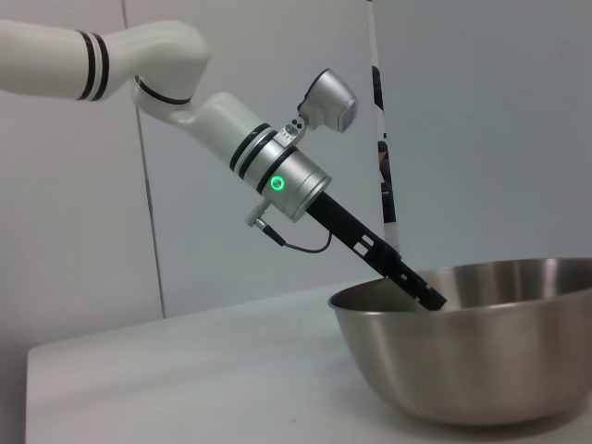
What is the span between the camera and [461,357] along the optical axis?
1.206 ft

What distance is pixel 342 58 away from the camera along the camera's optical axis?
3.168 ft

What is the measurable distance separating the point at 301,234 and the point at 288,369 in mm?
377

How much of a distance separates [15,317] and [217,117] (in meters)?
0.471

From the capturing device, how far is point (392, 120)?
1015mm

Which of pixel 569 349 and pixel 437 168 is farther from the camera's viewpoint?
pixel 437 168

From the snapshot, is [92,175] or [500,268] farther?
[92,175]

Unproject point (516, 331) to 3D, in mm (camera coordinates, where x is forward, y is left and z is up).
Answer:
(356, -135, -68)

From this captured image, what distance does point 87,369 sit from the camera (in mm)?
674

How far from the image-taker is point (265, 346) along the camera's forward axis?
2.247ft

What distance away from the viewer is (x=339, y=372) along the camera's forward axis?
1.900 ft

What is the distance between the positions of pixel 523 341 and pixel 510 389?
35 mm

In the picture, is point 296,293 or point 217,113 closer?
point 217,113

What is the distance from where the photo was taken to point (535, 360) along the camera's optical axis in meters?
0.361

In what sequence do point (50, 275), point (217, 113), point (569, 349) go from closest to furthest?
point (569, 349)
point (217, 113)
point (50, 275)

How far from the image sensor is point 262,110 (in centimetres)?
90.8

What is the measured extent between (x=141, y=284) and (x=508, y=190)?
55.5 cm

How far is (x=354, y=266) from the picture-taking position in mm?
1003

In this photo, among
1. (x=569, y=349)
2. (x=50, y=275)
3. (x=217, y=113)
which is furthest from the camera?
(x=50, y=275)

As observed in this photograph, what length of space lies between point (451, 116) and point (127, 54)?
1.813 feet

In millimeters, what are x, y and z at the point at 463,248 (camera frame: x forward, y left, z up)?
(900, -259, -40)

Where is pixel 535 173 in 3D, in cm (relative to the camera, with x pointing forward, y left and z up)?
(75.4, -31.1, 6.7)

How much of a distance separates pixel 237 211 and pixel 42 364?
353 millimetres
